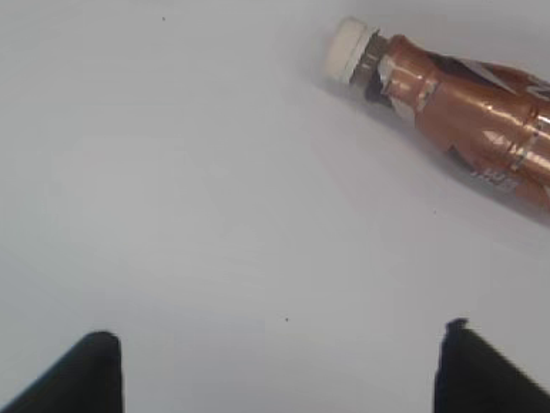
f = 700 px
Along the approach axis only, how far from the fingertips to the bottle @ (523, 134)? I need it in inches. 8.9 inches.
what's the side-to-side gap from the fingers to the bottle @ (523, 134)
I need it in inches. Right: 4.7 inches.
